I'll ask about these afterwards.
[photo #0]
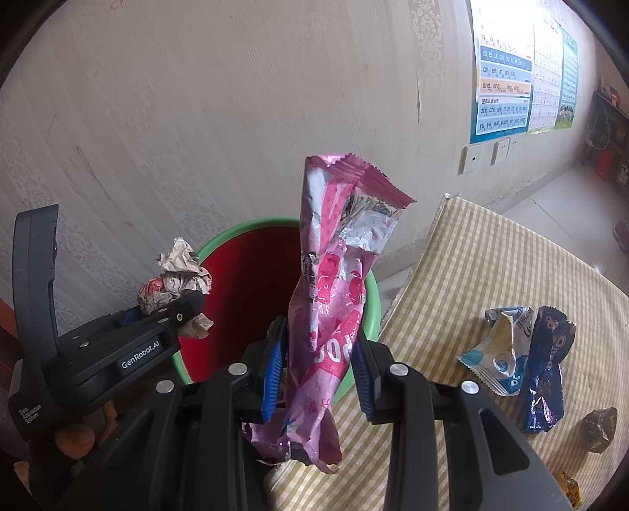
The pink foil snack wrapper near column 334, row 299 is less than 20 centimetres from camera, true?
yes
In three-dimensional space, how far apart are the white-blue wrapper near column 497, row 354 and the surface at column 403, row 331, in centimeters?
9.5 centimetres
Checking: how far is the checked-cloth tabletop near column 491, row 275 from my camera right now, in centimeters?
22.2 centimetres
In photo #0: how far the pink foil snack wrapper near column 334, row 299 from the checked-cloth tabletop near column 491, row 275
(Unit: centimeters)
22.7 centimetres
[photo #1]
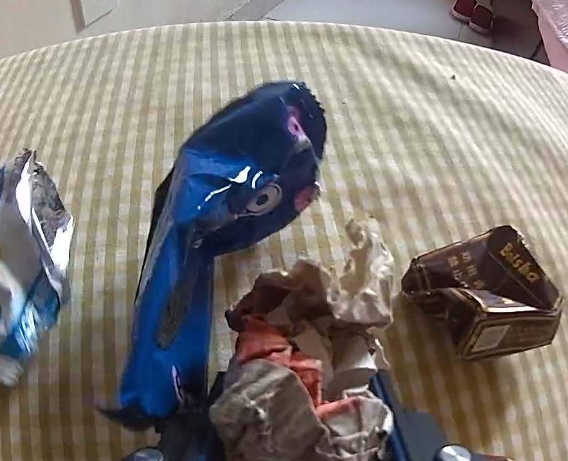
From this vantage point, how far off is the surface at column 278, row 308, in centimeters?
11.0 centimetres
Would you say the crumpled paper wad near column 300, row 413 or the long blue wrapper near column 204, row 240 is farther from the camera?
the long blue wrapper
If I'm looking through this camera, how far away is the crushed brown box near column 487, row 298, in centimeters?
12.1 centimetres
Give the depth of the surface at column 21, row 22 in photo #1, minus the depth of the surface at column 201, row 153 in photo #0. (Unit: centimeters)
9.7 centimetres
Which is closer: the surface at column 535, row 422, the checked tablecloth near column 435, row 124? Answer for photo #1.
the surface at column 535, row 422
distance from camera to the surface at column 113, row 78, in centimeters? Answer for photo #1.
22.2 centimetres
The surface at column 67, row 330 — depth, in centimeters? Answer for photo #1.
13.9 centimetres
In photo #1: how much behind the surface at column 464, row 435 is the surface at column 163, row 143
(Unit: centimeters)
6.6 centimetres
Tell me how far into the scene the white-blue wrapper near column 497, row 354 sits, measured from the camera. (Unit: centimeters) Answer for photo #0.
15.3 centimetres
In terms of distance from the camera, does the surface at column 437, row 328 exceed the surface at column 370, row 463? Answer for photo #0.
yes
